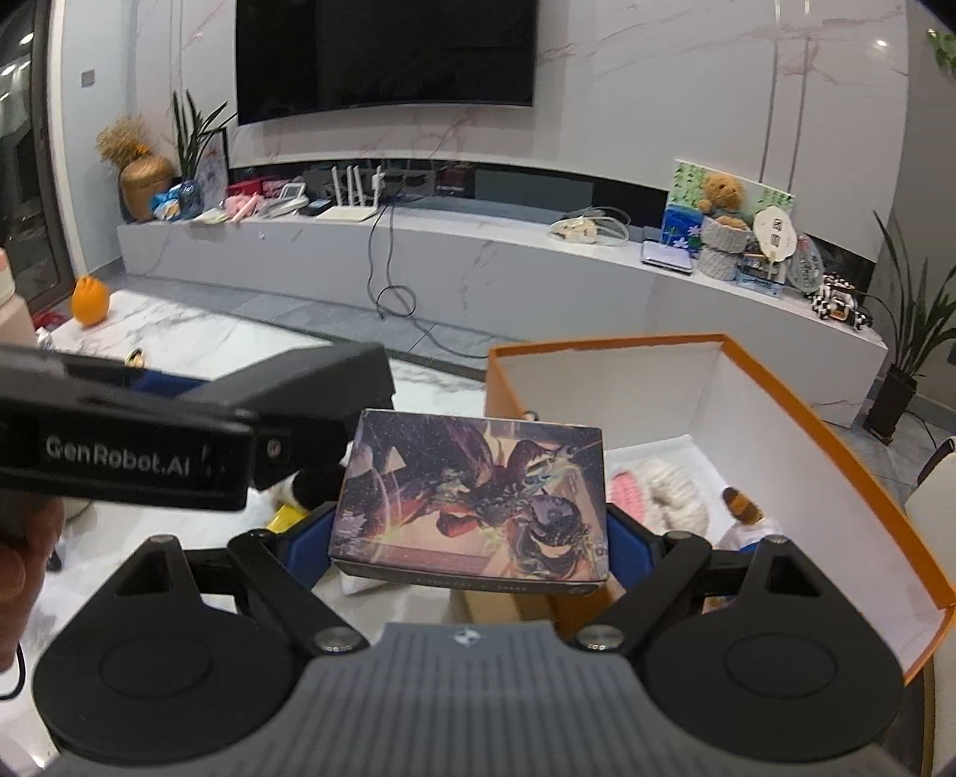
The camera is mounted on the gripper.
<question>To get to the orange carton at pixel 824,439, must the printed box at pixel 478,502 move right or left in the picture?</question>
<answer>right</answer>
<question>The orange carton at pixel 824,439 is the goal; which way does the printed box at pixel 478,502 move relative to the camera: farther or closer?</question>
<answer>farther</answer>
